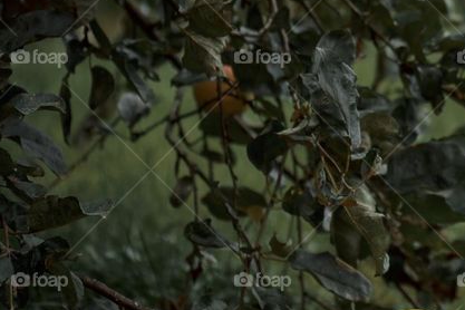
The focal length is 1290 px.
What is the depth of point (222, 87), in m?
1.888
